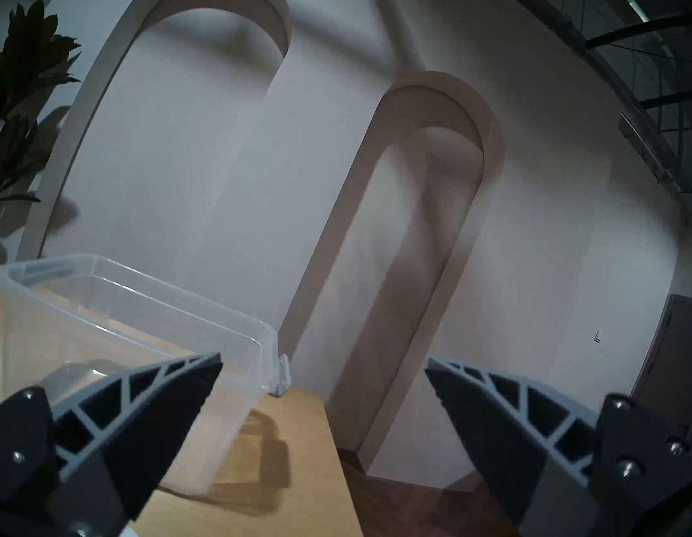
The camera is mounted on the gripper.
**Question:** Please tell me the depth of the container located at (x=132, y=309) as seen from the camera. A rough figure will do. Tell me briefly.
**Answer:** The container located at (x=132, y=309) has a depth from the camera of 15 in.

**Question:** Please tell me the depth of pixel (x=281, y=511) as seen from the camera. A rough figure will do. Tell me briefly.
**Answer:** Pixel (x=281, y=511) has a depth from the camera of 13 in.

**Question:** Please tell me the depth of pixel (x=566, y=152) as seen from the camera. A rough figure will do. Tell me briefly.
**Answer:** Pixel (x=566, y=152) has a depth from the camera of 72 in.

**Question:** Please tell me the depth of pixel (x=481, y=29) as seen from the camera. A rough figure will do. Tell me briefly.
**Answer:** Pixel (x=481, y=29) has a depth from the camera of 63 in.

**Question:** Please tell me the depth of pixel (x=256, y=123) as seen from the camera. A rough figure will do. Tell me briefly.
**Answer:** Pixel (x=256, y=123) has a depth from the camera of 53 in.

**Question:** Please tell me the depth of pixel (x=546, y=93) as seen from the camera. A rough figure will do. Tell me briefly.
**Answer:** Pixel (x=546, y=93) has a depth from the camera of 69 in.

